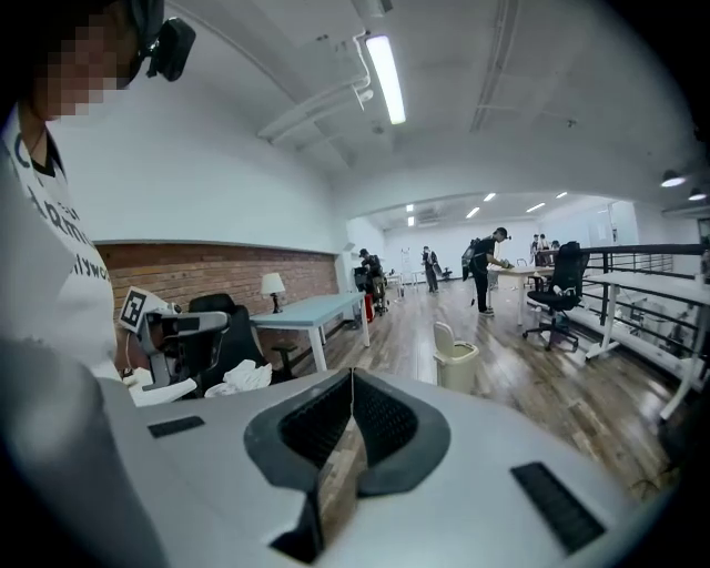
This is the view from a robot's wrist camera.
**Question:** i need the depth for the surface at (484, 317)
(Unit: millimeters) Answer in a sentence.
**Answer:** The surface at (484, 317) sits 2381 millimeters from the camera.

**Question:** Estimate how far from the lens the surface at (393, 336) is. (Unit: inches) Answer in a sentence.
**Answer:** Along the camera's viewing axis, the surface at (393, 336) is 94.2 inches out.

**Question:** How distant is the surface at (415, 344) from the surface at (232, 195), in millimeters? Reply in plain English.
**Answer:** Straight-line distance, the surface at (232, 195) to the surface at (415, 344): 2567 millimeters.

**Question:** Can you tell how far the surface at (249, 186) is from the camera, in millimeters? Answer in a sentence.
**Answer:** The distance from the camera to the surface at (249, 186) is 1352 millimeters.

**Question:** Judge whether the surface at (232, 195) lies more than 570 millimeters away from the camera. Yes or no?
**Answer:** Yes

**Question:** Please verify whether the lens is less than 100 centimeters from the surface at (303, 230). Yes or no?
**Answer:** No

